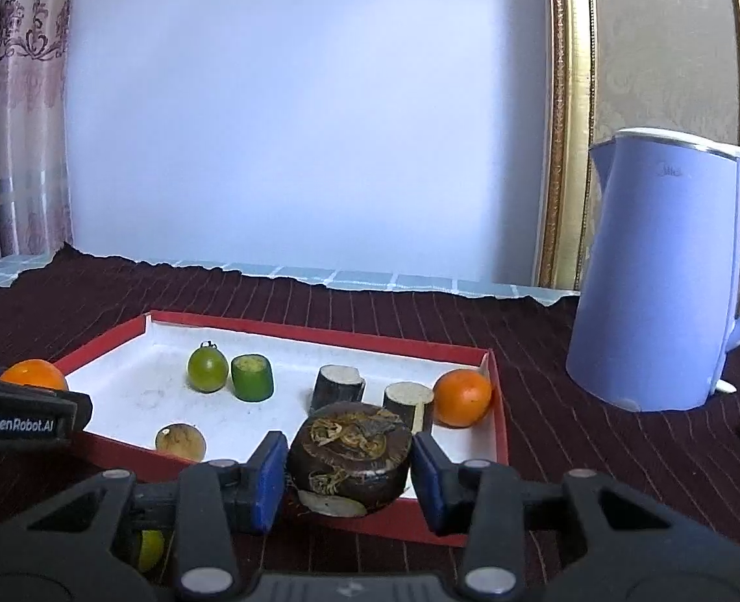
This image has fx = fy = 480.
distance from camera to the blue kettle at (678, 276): 32.6 cm
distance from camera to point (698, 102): 62.6 cm
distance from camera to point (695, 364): 33.6 cm
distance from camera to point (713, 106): 61.7 cm
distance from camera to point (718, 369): 34.9 cm
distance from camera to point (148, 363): 39.4 cm
